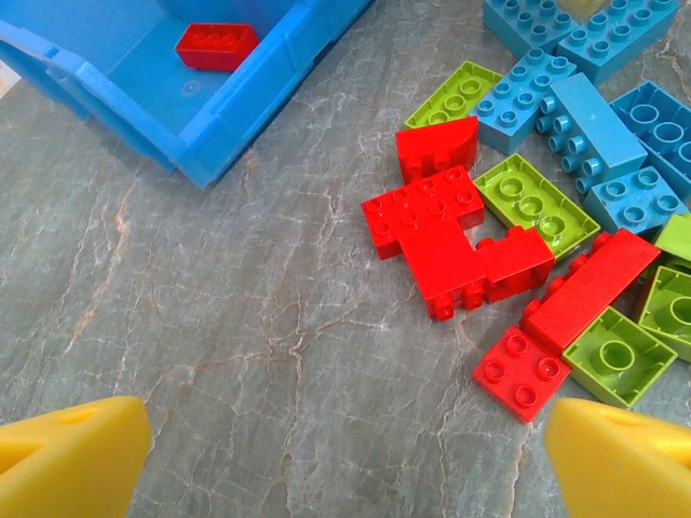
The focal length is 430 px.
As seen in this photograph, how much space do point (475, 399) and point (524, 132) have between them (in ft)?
0.523

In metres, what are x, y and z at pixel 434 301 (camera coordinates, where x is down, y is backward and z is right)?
(0.020, -0.208, 0.046)

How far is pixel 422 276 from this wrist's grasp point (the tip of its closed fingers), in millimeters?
126

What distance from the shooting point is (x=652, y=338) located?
179mm

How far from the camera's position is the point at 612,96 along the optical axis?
25.9cm

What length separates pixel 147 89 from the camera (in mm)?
385

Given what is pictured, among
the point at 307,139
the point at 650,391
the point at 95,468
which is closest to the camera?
the point at 95,468

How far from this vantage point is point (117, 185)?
0.346 m

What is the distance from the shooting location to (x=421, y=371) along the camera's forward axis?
222 mm

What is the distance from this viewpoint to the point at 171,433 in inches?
9.61

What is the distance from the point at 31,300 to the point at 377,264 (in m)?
0.265

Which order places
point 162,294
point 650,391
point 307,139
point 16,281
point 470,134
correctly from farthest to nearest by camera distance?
point 16,281
point 307,139
point 162,294
point 470,134
point 650,391

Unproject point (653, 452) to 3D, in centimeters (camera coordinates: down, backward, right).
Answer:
(3.1, -6.7, 5.0)

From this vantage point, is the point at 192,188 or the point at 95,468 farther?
the point at 192,188

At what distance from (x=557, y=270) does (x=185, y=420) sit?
0.736 feet

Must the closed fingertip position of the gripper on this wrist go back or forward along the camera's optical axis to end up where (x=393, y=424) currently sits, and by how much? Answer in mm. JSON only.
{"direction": "forward", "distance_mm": 121}

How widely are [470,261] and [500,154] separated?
0.094m

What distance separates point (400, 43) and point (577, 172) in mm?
171

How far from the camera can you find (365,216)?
24.8 centimetres

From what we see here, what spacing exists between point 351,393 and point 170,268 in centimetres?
15.7

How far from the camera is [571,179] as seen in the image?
0.797 feet

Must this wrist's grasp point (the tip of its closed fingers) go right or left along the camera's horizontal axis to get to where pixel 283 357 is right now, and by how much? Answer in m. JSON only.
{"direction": "left", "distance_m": 0.034}

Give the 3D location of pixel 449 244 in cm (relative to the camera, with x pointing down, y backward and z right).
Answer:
(-0.8, -21.4, 5.5)

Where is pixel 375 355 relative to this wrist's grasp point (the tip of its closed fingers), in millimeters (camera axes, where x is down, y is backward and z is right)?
(17, -138, 18)

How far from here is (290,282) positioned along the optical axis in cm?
26.5

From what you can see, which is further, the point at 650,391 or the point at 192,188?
the point at 192,188

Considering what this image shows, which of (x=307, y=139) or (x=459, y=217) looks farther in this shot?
(x=307, y=139)
